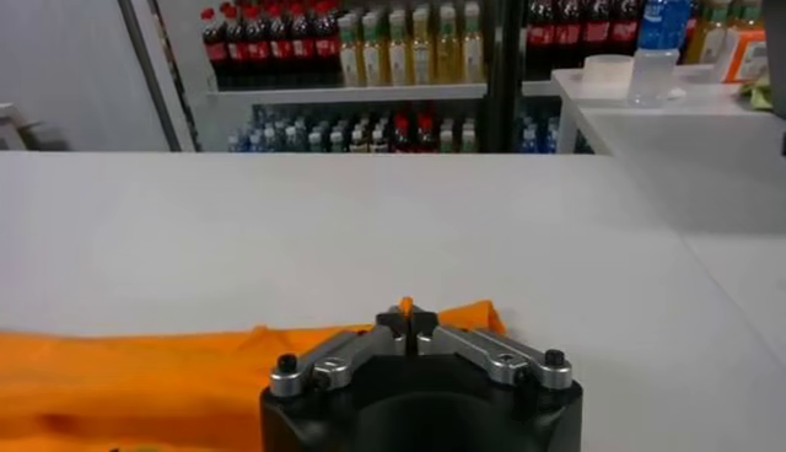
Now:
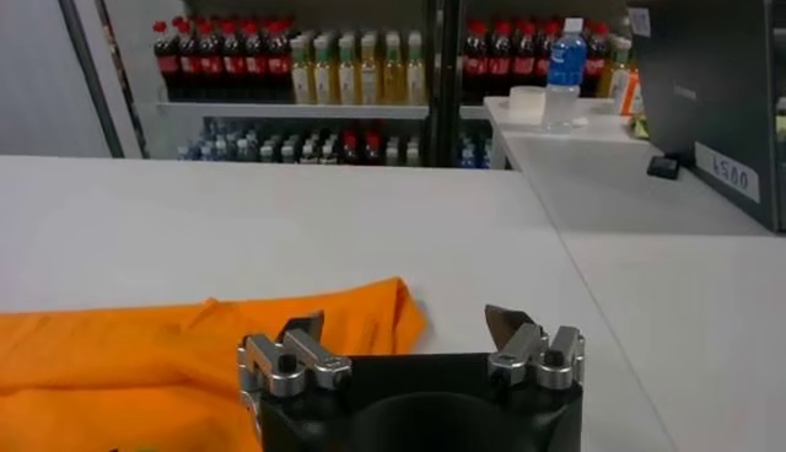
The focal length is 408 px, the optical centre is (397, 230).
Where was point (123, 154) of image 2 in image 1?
[179, 146]
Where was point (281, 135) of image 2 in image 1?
[330, 121]
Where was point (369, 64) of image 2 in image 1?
[421, 40]
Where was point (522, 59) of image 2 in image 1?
[595, 25]
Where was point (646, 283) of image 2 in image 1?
out of view
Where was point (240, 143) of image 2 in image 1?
[288, 130]
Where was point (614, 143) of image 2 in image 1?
[725, 117]
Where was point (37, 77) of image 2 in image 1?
[101, 74]
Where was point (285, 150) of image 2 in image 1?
[334, 136]
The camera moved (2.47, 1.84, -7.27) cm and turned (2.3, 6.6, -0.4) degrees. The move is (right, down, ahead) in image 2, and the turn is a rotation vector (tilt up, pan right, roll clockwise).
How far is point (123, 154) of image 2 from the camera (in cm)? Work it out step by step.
Match in image 1: (179, 146)
Lens distortion: small
Corrected for the turn = (179, 146) rotated by (-2.3, -6.6, 0.4) degrees = (117, 156)
Parallax in x = 117 - 123 = -6 px, too small to triangulate
Depth ≈ 203.5 cm
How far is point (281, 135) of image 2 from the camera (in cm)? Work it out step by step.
Match in image 1: (330, 121)
Lens distortion: small
Corrected for the turn = (330, 121) rotated by (-2.3, -6.6, 0.4) degrees = (282, 135)
Parallax in x = 282 - 281 = 1 px, too small to triangulate
Depth ≈ 149.8 cm
